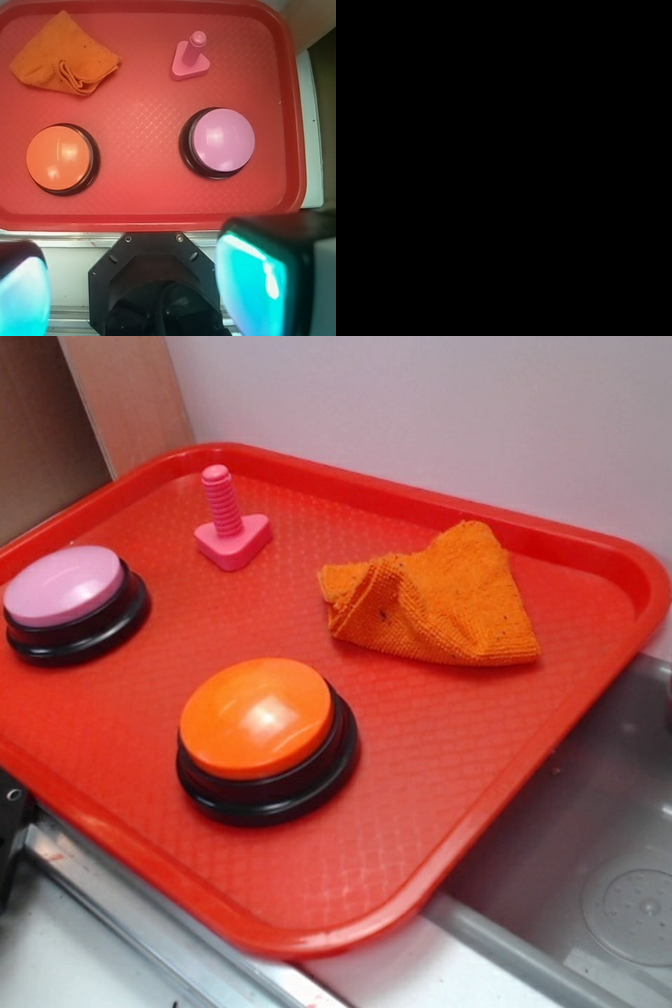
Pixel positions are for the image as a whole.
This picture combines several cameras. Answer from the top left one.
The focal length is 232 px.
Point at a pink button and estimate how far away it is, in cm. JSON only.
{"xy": [223, 138], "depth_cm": 25.4}
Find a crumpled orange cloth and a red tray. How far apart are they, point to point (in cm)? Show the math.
Crumpled orange cloth: at (62, 54), depth ≈ 28.2 cm
Red tray: at (132, 213), depth ≈ 28.5 cm
Difference across the image ≈ 21.6 cm
Depth difference = 28.5 − 28.2 = 0.3 cm
Total distance = √(difference across the image² + depth difference²) = √(21.6² + 0.3²) = 21.6 cm
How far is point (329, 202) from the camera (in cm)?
28.6
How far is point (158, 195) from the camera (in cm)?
28.6
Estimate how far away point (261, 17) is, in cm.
29.6
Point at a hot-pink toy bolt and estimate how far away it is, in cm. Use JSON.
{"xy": [190, 56], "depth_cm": 26.5}
